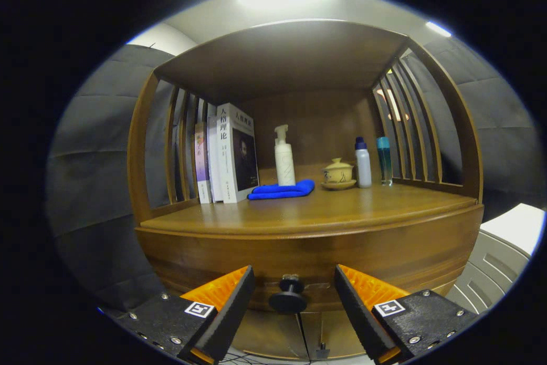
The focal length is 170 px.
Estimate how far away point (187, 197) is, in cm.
35.1
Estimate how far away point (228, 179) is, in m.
0.349
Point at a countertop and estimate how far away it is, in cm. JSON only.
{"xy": [309, 212], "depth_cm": 21.4}
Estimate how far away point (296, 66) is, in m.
0.310
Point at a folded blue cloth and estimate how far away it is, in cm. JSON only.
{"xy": [282, 190], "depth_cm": 35.9}
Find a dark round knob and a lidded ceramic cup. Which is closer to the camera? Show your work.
Dark round knob: at (288, 298), depth ≈ 12.6 cm
Lidded ceramic cup: at (338, 174), depth ≈ 37.3 cm
Compare the depths: 12.6 < 37.3
Closer to the camera: dark round knob
